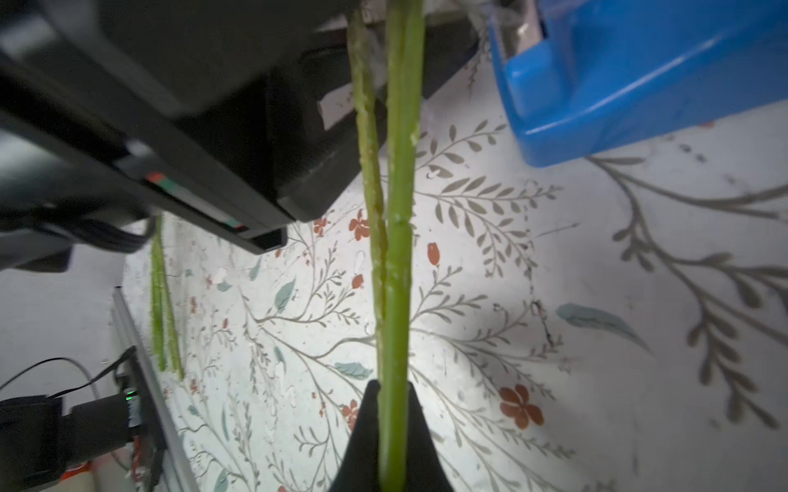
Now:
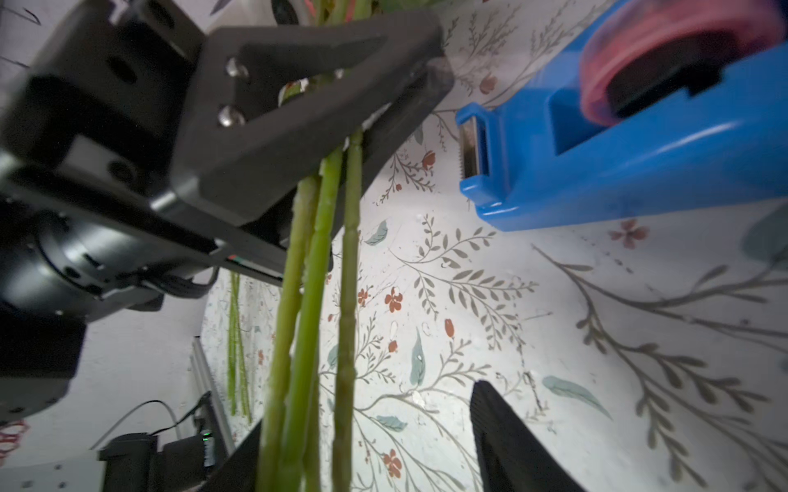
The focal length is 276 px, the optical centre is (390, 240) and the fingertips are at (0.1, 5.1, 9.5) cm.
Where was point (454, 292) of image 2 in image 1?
[443, 209]
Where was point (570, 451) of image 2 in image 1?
[588, 394]
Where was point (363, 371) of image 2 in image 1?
[319, 312]
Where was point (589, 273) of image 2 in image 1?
[639, 167]
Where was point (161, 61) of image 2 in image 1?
out of view
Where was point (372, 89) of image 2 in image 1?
out of view
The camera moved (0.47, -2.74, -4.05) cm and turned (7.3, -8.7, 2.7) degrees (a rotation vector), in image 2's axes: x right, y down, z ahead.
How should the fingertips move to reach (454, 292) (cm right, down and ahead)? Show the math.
In image 1: (443, 209)
Lens distortion: small, but non-square pixels can throw off triangulation
Depth ≈ 16.0 cm
Right of the camera ≈ 3.7 cm
Down from the camera ≈ 2.8 cm
Offset = (right, down, depth) - fingertips = (3.7, 2.8, 16.0) - (0.1, 5.1, 9.5) = (3.6, -2.3, 6.5) cm
Between the fingers? no
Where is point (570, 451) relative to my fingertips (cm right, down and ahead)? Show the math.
In image 1: (588, 394)
Lens distortion: small
With the camera's turn undone = (588, 394) rotated by (-7.3, 8.7, -2.7) degrees = (694, 459)
Parallax in x = 694 - 570 = 124 px
Pixels from centre = 694 - 390 = 304 px
Depth = (focal length · move right - pixels from centre · move ahead) / parallax = (276 · 0.47 - 304 · (-4.05)) / 124 = (129.72 - (-1231.2)) / 124 = 1360.92 / 124 = 11.0 cm
Right of the camera ≈ 7.2 cm
Down from the camera ≈ 7.9 cm
Offset = (right, down, depth) - fingertips = (7.2, 7.9, 11.0) - (0.1, 5.1, 9.5) = (7.1, 2.8, 1.5) cm
Between the fingers? no
